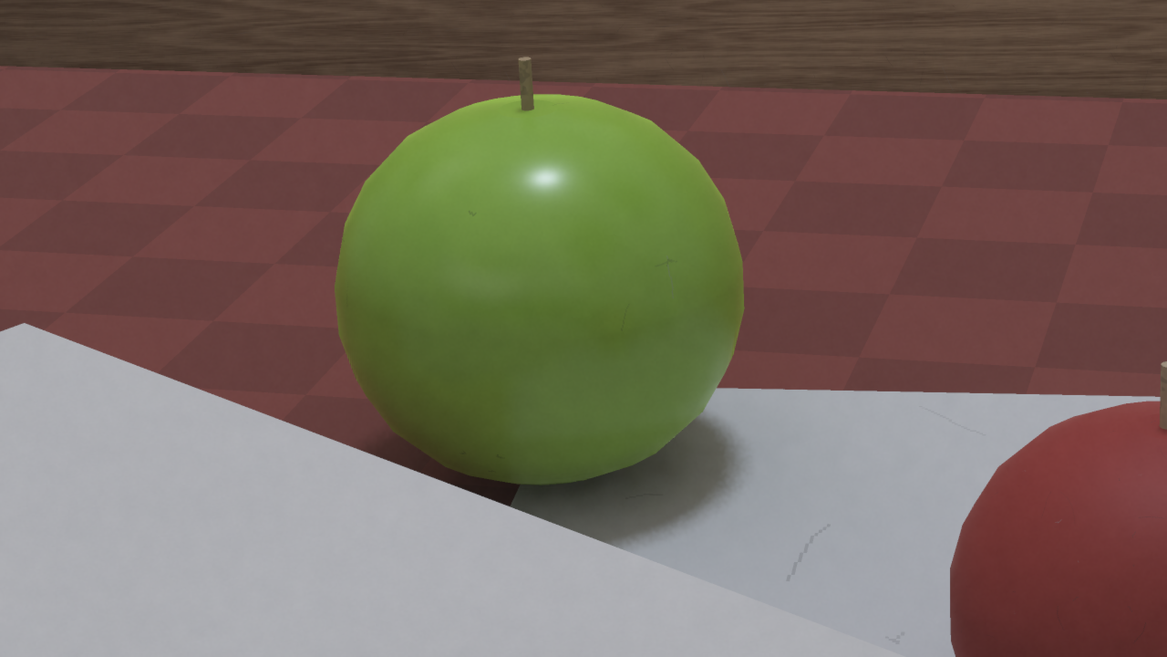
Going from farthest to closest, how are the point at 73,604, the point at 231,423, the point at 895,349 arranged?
the point at 895,349 → the point at 231,423 → the point at 73,604

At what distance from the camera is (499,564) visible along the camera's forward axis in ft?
1.312

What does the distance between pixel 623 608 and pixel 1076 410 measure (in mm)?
210

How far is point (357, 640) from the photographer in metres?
0.380

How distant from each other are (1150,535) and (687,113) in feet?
1.329

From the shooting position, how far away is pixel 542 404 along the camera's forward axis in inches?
20.19

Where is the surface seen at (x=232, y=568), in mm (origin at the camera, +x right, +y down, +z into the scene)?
(-52, 36, 403)

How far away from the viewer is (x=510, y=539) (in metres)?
0.407

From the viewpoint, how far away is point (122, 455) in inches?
17.49

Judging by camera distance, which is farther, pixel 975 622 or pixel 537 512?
pixel 537 512

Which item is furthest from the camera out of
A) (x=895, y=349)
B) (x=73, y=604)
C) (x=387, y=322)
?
(x=895, y=349)

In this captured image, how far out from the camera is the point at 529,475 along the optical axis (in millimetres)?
530

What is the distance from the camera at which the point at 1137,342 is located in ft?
1.994

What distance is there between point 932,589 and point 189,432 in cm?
14.1

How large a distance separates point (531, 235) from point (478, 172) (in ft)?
0.059

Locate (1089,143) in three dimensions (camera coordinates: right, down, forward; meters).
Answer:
(0.138, -0.050, 0.740)

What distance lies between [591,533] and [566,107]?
0.084 m

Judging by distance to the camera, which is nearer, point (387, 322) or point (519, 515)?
point (519, 515)

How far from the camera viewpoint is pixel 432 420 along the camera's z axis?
1.713ft

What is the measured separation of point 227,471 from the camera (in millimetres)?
436

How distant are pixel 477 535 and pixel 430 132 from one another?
14.3 cm

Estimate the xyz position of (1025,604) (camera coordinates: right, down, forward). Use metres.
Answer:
(0.066, 0.041, 0.402)

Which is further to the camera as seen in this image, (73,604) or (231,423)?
(231,423)
